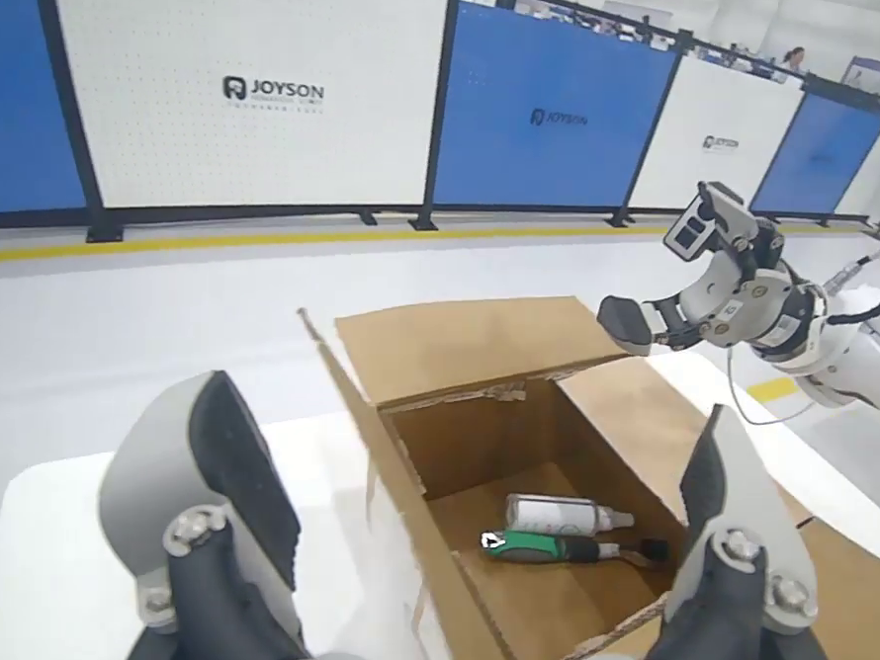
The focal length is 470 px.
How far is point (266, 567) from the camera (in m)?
0.086
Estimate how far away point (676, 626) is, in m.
0.073
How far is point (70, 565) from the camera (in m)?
0.397
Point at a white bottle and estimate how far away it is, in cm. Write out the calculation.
Location: (565, 514)
Edge pixels: (506, 512), (634, 521)
Size in the image = sqrt((634 - 506)**2 + (521 - 512)**2) = 128 px
True size ~ 14.2 cm
Depth = focal length * true size / size in the image = 470 * 14.2 / 128 = 52.1 cm
